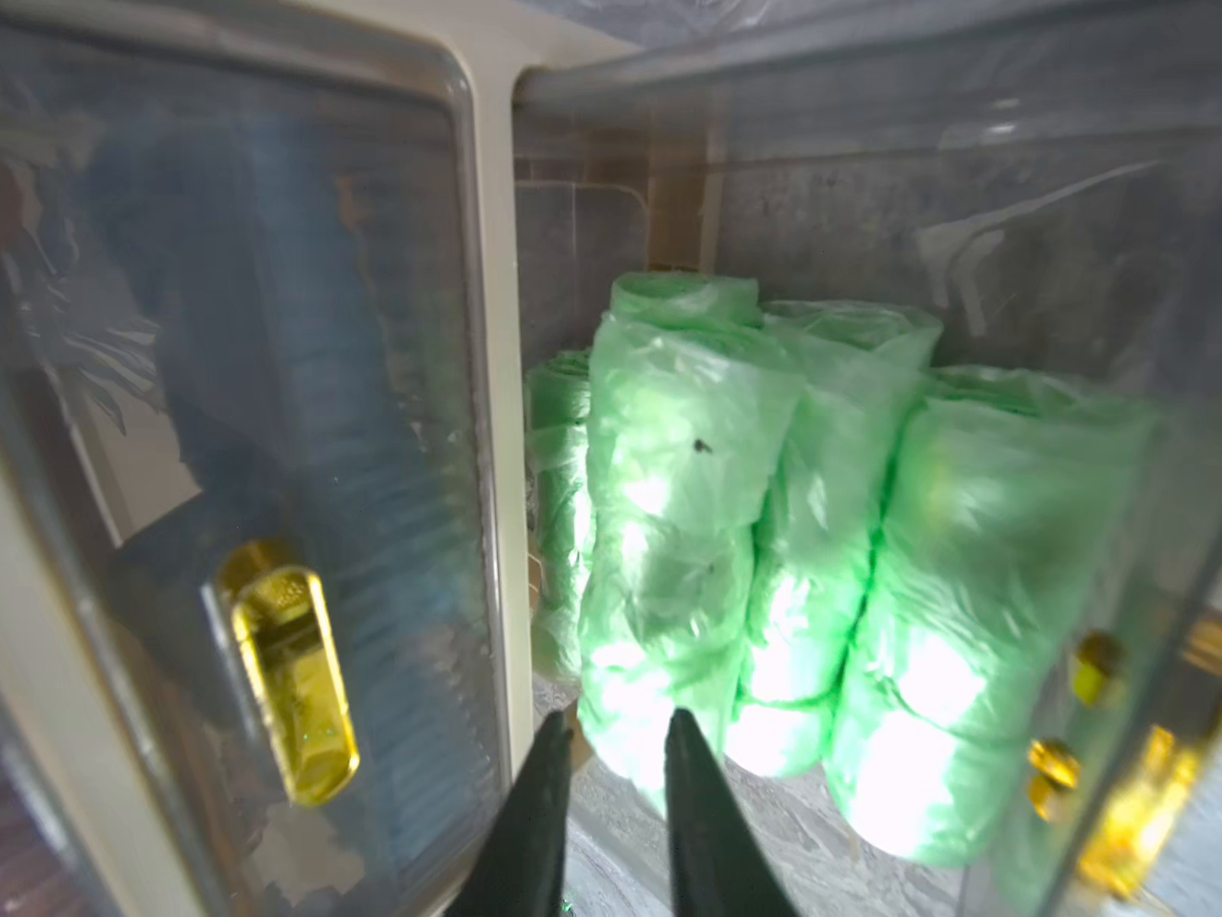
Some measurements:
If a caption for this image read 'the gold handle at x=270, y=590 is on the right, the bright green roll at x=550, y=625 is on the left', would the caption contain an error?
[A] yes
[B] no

A

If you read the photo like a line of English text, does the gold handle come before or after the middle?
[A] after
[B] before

B

